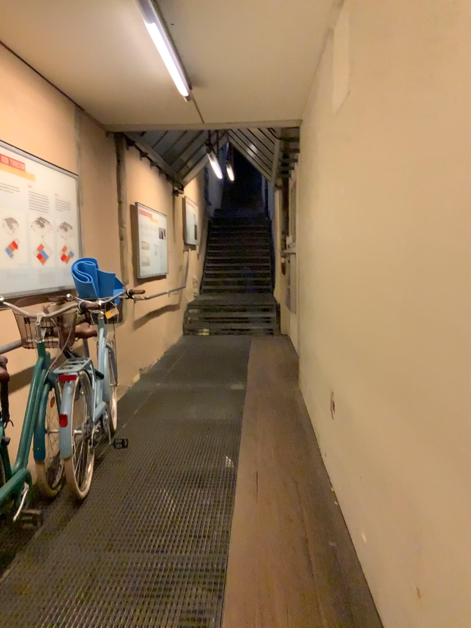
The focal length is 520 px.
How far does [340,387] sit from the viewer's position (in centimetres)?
272

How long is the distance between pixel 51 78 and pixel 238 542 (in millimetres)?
3174

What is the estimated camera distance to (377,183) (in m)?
1.92

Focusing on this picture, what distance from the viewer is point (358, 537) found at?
2240mm

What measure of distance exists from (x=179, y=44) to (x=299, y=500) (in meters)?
2.72

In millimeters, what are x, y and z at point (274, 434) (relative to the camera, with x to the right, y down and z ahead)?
(299, 943, 3863)

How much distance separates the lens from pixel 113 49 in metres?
3.09

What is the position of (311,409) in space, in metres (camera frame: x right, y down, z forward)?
(0.57, 0.76, 3.85)

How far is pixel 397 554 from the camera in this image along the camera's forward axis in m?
1.64

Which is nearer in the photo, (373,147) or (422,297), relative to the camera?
(422,297)

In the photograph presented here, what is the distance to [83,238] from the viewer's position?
4.25 metres

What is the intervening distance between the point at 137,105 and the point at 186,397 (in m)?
2.52

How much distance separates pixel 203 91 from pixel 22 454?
275cm

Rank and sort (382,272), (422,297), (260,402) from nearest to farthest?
1. (422,297)
2. (382,272)
3. (260,402)

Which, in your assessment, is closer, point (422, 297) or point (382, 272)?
point (422, 297)

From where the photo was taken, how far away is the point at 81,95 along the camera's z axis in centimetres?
394

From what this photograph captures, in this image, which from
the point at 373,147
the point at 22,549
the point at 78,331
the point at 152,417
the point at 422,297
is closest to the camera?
the point at 422,297

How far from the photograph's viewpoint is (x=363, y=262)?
7.18ft

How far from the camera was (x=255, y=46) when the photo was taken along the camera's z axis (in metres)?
3.11

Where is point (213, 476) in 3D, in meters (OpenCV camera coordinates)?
(-0.13, 1.03, 3.19)

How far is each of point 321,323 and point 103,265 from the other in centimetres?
222

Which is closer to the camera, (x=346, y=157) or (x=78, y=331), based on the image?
(x=346, y=157)

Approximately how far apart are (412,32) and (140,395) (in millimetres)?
3957
